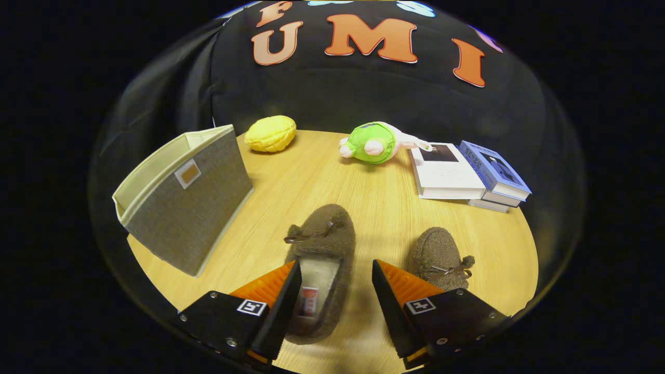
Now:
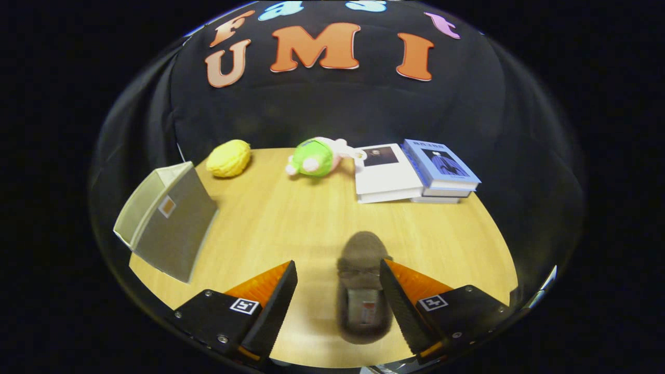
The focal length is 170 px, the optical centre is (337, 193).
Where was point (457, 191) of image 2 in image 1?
[512, 199]
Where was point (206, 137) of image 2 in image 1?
[245, 115]
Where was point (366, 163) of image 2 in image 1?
[424, 157]
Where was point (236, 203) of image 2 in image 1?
[275, 183]
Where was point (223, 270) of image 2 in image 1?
[250, 261]
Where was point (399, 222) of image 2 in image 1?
[459, 223]
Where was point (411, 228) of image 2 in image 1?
[469, 230]
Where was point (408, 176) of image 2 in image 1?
[470, 176]
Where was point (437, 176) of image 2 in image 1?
[500, 180]
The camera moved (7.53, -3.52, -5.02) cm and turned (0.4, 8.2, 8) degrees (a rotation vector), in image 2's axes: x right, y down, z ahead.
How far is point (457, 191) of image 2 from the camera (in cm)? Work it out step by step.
Same point in image 1: (512, 199)
Lens distortion: too large to triangulate
Estimated depth ≈ 34.8 cm
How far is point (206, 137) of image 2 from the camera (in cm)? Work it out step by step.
Same point in image 1: (245, 115)
Lens distortion: too large to triangulate
Estimated depth ≈ 71.9 cm
